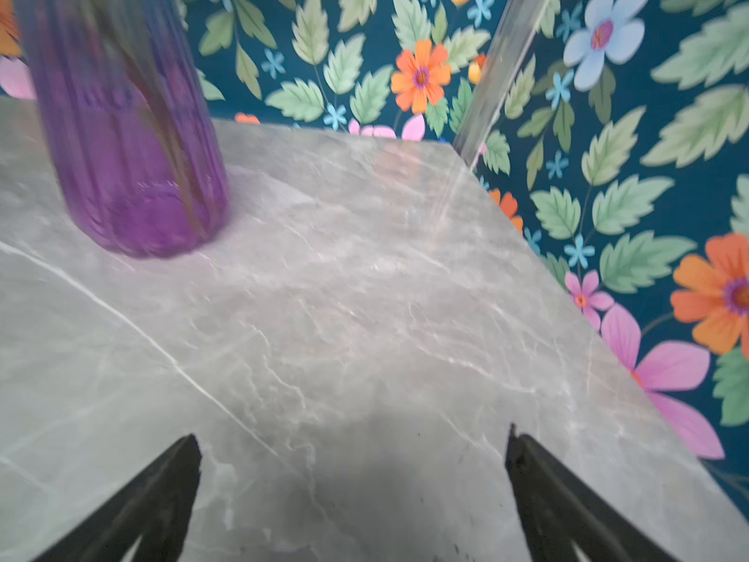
Operator: How far should the end effector advance along its axis to be level with the purple vase?
A: 0.999 metres
B: 0.133 metres
C: 0.261 metres
D: 0.510 metres
Robot: B
Operator: Measure how far the purple vase sits above or below the gripper's centerline in the wrist view.
A: down: 0.074 metres
B: up: 0.074 metres
Robot: B
Operator: For the purple vase, what's the left/right correction for the gripper?
A: left: 0.127 metres
B: right: 0.127 metres
Robot: A
